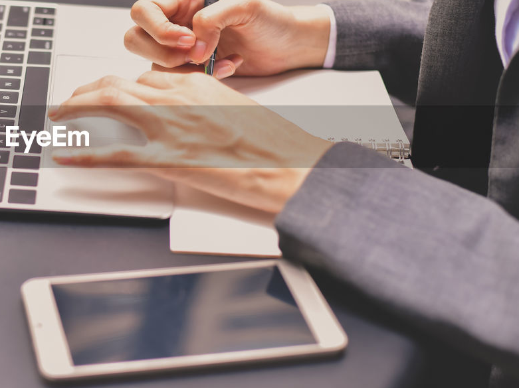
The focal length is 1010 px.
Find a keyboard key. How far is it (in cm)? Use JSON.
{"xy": [34, 99], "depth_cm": 73.2}
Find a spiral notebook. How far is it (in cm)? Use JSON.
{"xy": [315, 116], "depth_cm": 73.5}
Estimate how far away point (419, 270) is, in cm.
59.2
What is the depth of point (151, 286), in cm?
60.2
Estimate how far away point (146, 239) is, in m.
0.643
